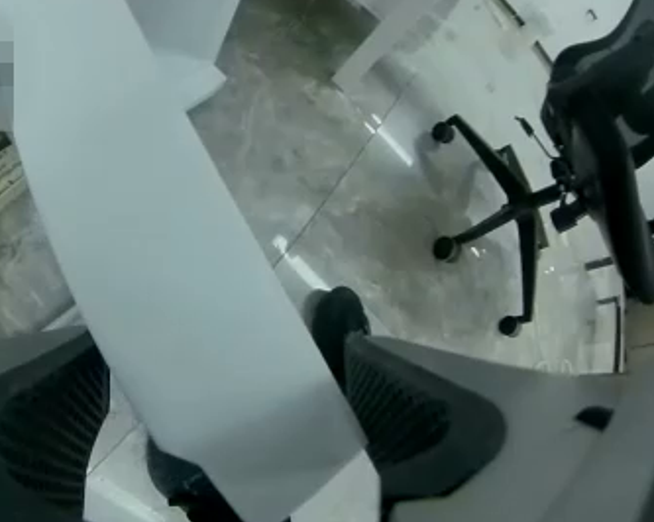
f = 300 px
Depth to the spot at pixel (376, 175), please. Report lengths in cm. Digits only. 70.4
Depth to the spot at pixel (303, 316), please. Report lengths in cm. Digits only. 53.1
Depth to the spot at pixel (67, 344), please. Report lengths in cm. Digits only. 5.5
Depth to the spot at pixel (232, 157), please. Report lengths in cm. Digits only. 49.1
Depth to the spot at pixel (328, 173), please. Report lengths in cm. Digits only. 61.9
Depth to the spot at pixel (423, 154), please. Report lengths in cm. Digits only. 84.6
